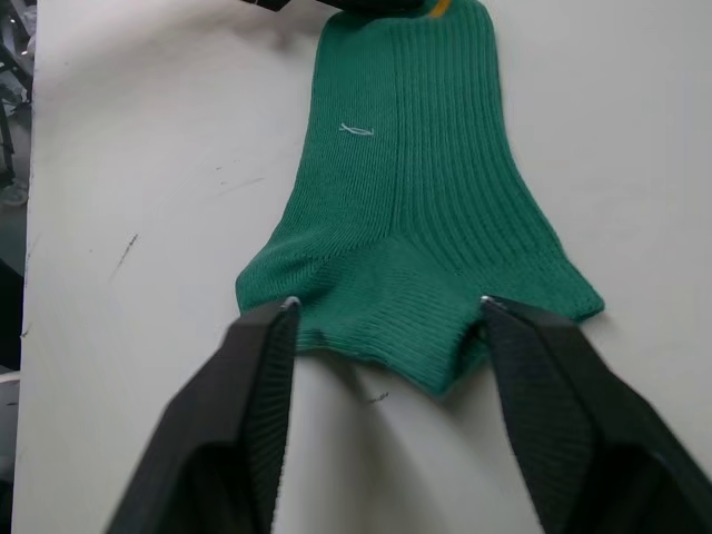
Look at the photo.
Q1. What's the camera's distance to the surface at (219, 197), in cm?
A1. The surface at (219, 197) sits about 17.9 cm away.

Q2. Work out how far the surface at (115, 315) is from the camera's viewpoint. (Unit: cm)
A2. Estimated at 16.0 cm.

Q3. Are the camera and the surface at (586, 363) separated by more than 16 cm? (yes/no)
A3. No.

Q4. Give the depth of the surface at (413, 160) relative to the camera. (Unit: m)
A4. Around 0.166 m.

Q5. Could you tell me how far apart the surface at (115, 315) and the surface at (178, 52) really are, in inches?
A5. Straight line: 7.3 in.

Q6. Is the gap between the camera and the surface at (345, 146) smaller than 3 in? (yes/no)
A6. No.

